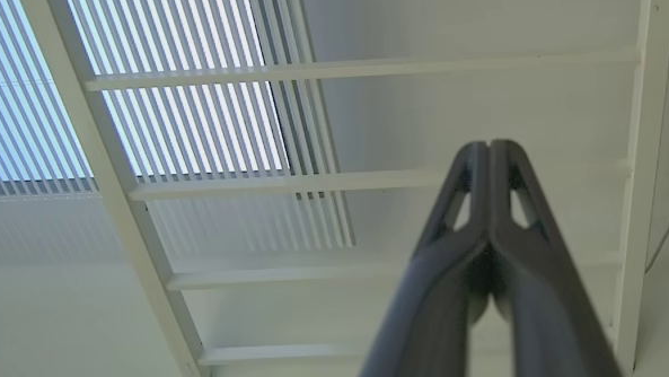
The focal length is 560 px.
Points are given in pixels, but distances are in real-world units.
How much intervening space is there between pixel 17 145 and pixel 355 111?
690 mm

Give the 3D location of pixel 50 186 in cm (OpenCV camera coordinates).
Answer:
(-57.2, -1.1, 130.2)

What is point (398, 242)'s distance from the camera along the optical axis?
112.9 centimetres

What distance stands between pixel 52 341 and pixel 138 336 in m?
0.19

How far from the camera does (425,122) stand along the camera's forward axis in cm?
103.4

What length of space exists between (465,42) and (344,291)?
54.6 centimetres

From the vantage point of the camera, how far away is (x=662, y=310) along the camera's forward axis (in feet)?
3.37

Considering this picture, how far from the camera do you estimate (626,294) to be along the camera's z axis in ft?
3.13

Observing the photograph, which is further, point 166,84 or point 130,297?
point 130,297

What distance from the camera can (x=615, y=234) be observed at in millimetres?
980

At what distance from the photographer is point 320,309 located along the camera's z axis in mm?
1162

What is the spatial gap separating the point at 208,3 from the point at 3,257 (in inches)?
33.20

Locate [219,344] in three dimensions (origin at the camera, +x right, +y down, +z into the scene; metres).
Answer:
(-0.213, 0.301, 1.206)

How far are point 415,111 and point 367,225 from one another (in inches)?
9.90

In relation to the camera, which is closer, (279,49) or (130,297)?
(279,49)

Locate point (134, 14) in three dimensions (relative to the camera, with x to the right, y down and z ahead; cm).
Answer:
(-32.0, -28.6, 96.4)

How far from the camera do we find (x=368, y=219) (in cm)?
112.1

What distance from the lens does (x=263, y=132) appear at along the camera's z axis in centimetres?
107.5

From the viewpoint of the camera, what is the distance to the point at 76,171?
1.27 metres

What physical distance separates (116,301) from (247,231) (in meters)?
0.34
